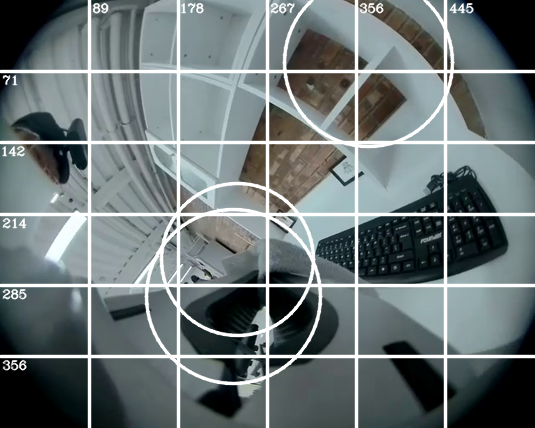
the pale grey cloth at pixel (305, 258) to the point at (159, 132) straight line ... 1.016 m.
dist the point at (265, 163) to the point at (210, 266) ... 2.429 m.
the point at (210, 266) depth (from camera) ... 2.362 m.
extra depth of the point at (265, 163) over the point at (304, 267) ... 0.676 m.
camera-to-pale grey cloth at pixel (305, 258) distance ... 0.106 m.
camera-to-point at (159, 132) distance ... 0.587 m.
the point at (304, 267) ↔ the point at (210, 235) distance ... 2.941 m.
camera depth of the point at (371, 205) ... 0.310 m.
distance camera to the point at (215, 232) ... 2.383 m.
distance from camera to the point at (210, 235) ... 2.696 m.
